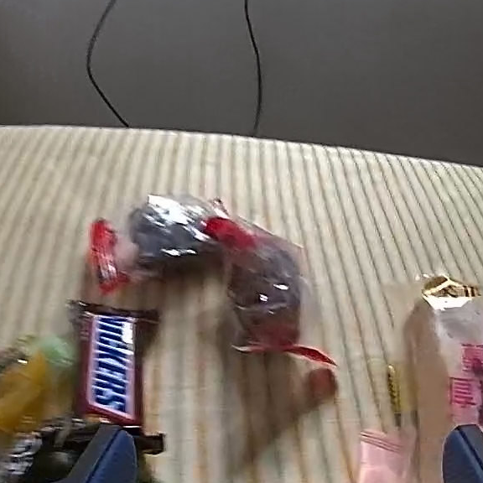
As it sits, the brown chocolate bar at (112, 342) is 1.8 cm tall.
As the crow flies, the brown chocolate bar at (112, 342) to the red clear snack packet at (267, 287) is 6.5 cm.
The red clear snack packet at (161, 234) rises 2.8 cm from the table.
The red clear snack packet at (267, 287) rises 3.4 cm from the table.
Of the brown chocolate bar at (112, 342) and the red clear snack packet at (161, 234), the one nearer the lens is the brown chocolate bar.
